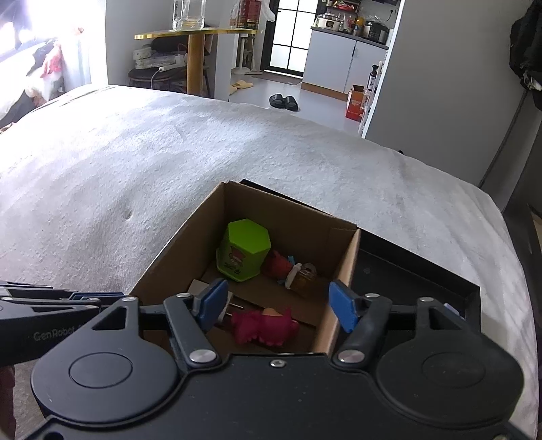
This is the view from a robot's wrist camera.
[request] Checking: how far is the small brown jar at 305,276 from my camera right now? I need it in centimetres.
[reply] 26.5 centimetres
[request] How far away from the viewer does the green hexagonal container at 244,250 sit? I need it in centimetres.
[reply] 24.7 centimetres
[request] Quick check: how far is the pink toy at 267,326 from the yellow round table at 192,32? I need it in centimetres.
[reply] 90.5 centimetres
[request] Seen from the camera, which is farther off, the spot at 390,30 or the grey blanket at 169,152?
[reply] the spot at 390,30
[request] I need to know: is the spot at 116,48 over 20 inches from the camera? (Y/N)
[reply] Y
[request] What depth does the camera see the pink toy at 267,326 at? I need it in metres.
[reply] 0.224 metres
